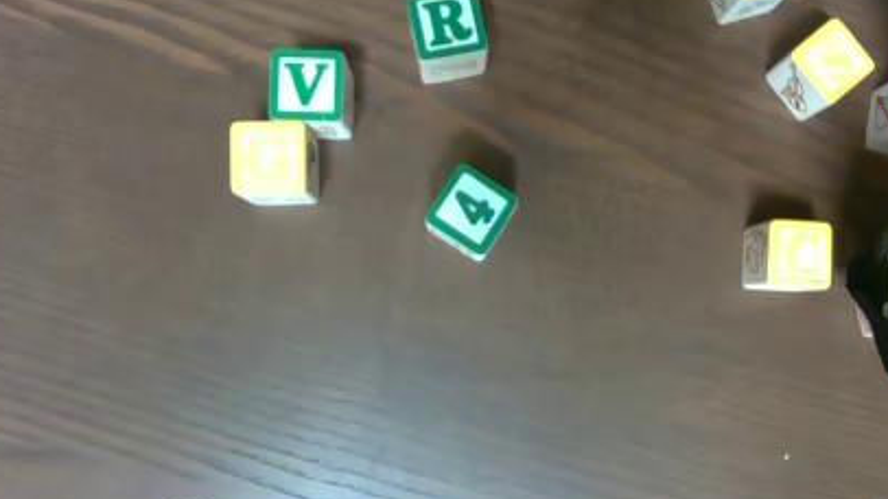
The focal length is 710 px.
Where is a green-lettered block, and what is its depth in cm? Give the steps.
Pixel: (469, 215)
Endpoints: (452, 243), (491, 180)
Span in the image = √((491 - 452)² + (243 - 180)²) = 74 px
Actual span ≈ 3.1 cm
Distance = focal length · actual span / span in the image = 710 · 3.1 / 74 = 29.7 cm
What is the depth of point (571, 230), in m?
0.34
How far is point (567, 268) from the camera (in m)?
0.33
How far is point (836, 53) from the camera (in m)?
0.32
